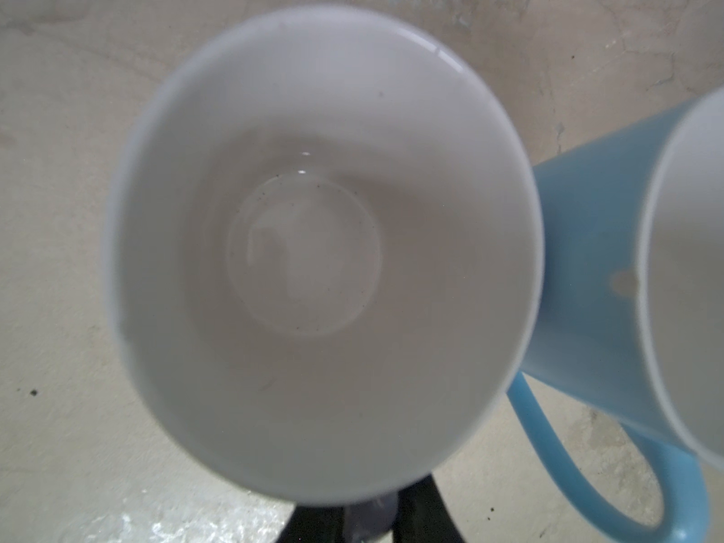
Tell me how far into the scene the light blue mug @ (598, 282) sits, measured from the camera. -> 6.4 cm.
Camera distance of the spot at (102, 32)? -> 12.2 cm.
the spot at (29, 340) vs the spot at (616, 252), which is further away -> The spot at (29, 340).
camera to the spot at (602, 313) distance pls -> 6.4 cm.
